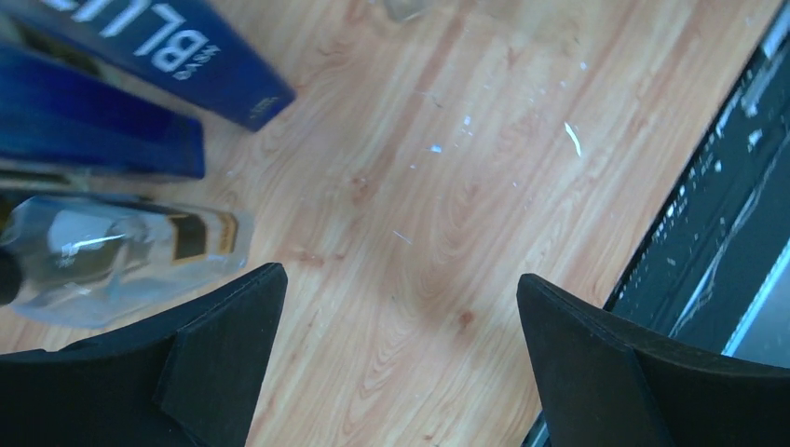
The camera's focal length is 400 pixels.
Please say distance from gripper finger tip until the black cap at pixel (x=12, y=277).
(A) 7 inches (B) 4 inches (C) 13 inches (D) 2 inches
A
